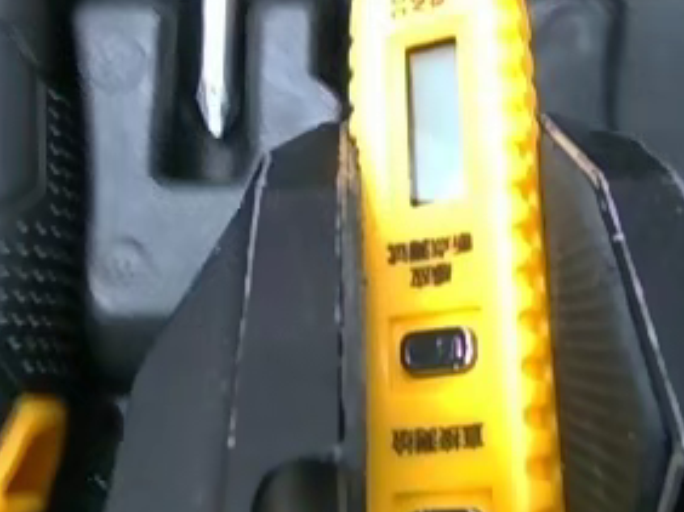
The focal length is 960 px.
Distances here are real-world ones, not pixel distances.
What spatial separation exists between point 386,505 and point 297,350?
27 mm

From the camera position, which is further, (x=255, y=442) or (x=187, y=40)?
(x=187, y=40)

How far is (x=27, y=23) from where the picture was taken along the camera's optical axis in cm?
11.6

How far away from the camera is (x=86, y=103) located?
0.375ft

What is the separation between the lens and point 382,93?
9.7 centimetres

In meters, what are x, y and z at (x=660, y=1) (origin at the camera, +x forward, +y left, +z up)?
(0.117, -0.041, 0.032)

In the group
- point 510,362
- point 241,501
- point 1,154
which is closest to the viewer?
point 241,501

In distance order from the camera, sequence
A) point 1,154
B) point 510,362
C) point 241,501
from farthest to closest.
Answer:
point 1,154 → point 510,362 → point 241,501

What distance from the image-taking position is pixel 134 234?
4.31 inches

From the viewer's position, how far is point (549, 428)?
0.276ft

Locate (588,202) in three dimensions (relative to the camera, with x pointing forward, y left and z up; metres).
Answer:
(0.077, -0.020, 0.004)

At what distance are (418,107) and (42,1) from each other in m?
0.05

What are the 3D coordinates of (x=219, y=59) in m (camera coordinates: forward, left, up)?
(0.115, 0.015, 0.024)

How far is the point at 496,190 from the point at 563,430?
2.2cm

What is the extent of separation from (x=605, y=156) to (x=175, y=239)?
0.05 m

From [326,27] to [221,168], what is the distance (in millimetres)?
21

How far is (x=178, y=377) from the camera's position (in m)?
0.07

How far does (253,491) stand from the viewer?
0.194 feet

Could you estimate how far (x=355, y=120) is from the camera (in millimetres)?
98

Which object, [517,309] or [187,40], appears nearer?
[517,309]

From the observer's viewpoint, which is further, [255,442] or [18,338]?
[18,338]

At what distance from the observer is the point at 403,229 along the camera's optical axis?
0.09 meters
